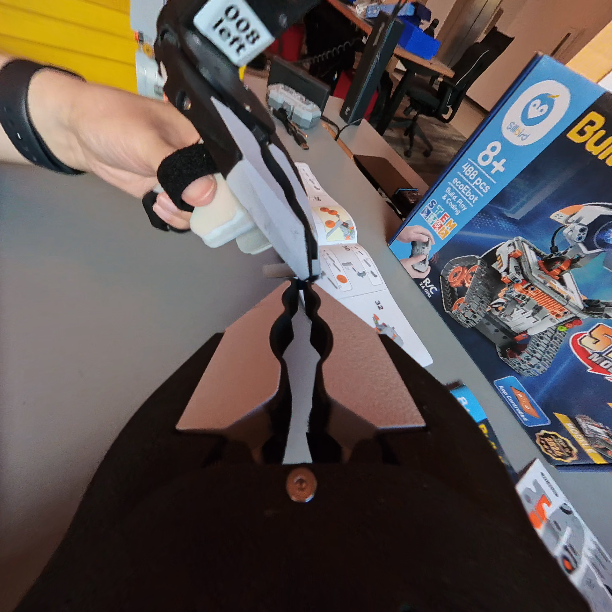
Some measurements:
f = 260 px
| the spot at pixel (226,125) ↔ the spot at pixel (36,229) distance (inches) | 8 |
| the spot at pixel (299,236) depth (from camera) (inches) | 5 |
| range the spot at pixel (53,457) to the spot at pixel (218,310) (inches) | 5 |
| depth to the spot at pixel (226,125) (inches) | 5 |
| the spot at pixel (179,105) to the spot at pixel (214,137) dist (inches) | 1 |
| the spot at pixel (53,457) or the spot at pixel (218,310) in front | spot at pixel (53,457) |
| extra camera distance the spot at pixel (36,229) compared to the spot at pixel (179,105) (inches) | 4 |
